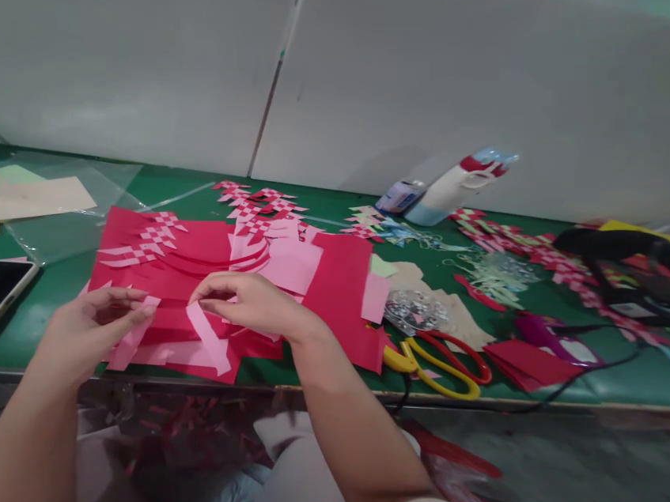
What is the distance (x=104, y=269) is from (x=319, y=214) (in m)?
0.446

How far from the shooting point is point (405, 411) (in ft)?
3.110

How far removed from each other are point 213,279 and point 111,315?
11.8cm

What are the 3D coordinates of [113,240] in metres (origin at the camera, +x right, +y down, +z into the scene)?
(-0.319, -0.027, 0.296)

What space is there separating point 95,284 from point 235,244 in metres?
0.235

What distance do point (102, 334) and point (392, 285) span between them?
0.441 m

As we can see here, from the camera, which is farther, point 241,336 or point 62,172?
point 62,172

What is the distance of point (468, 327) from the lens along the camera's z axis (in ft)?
1.560

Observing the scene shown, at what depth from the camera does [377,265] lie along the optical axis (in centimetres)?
51.7

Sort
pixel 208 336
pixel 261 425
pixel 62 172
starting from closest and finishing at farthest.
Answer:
pixel 208 336, pixel 261 425, pixel 62 172

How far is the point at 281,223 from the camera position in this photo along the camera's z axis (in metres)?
0.508

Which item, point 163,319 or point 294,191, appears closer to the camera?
point 163,319

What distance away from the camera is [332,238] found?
0.518 metres

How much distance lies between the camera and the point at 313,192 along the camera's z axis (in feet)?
2.165

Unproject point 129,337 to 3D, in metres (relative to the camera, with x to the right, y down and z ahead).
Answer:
(-0.193, 0.114, 0.190)

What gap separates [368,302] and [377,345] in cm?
8.1

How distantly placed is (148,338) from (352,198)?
616 mm

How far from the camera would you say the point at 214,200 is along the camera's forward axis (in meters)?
0.492

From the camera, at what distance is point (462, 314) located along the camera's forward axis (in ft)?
1.610

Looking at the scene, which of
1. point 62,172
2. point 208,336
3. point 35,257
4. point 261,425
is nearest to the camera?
point 208,336

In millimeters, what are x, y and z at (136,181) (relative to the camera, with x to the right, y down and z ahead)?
(-401, -206, 445)

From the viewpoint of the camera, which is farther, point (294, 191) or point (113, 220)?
point (294, 191)

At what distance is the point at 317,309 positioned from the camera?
1.173 feet
